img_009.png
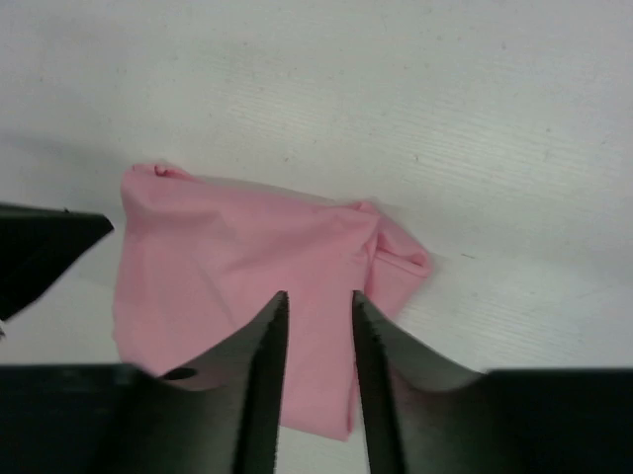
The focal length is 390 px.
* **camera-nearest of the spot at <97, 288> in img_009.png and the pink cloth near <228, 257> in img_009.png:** the pink cloth near <228, 257> in img_009.png
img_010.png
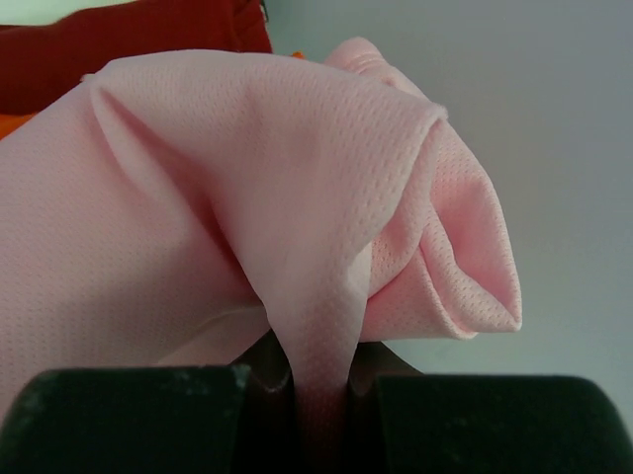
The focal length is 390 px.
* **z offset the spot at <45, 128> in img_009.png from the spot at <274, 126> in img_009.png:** 2.3 inches
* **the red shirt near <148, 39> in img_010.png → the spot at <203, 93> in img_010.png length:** 4.3 inches
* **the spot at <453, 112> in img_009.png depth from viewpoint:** 10.8 inches
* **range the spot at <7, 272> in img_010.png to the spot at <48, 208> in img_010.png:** 0.7 inches
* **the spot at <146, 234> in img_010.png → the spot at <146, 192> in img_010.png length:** 0.4 inches
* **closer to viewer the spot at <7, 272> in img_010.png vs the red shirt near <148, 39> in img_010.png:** the spot at <7, 272> in img_010.png
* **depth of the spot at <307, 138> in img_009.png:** 12.0 inches
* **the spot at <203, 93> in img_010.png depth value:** 3.8 inches
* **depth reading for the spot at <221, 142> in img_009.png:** 12.7 inches
